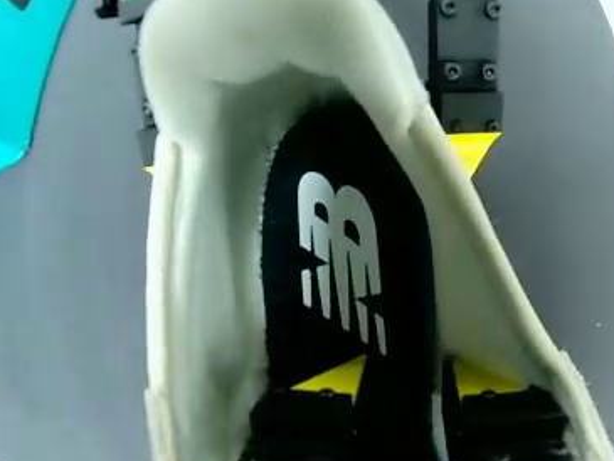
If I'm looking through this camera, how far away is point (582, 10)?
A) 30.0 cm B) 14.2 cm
B
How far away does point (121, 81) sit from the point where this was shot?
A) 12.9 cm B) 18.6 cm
B
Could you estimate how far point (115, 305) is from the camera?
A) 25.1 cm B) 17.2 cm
B
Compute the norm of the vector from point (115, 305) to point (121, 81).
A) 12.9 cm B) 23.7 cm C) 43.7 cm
A
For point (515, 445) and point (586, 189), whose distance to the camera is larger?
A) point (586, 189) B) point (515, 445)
A
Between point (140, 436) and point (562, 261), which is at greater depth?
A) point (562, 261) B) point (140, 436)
B
